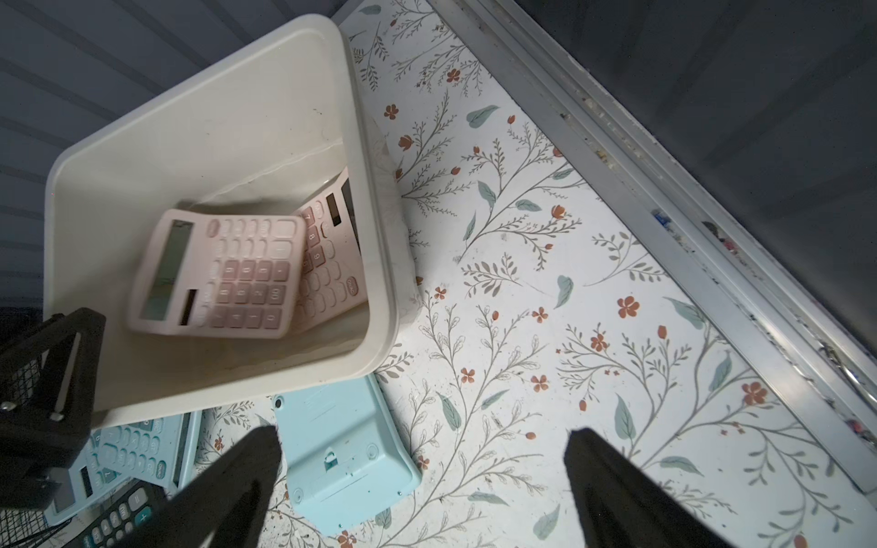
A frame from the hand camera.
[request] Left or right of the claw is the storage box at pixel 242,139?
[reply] left
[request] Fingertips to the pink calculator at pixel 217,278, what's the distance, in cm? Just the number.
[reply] 30.1
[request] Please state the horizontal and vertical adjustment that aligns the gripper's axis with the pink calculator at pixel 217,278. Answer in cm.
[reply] left: 21.0, down: 5.8
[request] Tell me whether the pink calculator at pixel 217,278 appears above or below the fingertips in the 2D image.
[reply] above
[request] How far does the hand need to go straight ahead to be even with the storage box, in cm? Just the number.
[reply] 23.0
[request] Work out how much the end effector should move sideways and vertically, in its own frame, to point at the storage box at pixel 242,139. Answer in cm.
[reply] left: 16.6, up: 6.1
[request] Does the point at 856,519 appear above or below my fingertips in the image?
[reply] below
